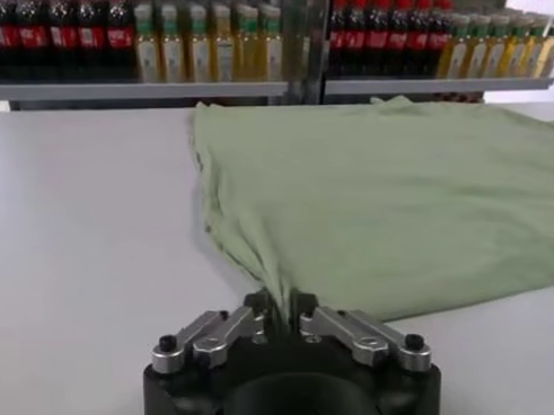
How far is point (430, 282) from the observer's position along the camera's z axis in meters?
0.26

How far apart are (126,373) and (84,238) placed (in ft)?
0.45

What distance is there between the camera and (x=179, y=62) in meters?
1.04

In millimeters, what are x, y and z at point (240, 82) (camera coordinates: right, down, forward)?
(-108, -365, 1093)

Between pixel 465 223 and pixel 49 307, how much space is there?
1.051 feet

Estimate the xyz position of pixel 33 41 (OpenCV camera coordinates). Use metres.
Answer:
(-0.629, -0.429, 0.923)

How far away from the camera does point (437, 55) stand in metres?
1.24

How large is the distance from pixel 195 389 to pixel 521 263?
0.824 feet

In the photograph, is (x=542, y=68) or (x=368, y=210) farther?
(x=542, y=68)

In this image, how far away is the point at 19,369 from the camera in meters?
0.18

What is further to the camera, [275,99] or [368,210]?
[275,99]

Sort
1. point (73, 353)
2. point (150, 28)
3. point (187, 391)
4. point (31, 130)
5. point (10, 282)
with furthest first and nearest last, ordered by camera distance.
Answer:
point (150, 28) → point (31, 130) → point (10, 282) → point (73, 353) → point (187, 391)

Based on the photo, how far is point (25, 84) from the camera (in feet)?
3.13

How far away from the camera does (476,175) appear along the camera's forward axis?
1.350ft

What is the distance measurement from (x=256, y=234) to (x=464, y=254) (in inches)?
6.12

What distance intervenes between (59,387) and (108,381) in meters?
0.02

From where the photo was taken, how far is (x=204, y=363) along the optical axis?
0.15m

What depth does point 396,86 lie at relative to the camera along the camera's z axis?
1223 mm

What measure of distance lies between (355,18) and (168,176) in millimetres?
973

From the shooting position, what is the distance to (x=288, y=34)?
1.08 meters

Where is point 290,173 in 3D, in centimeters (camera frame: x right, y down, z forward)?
(1.3, -3.5, 38.7)

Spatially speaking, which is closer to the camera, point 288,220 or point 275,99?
point 288,220

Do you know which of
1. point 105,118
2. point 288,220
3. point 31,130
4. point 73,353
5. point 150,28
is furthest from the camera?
point 150,28
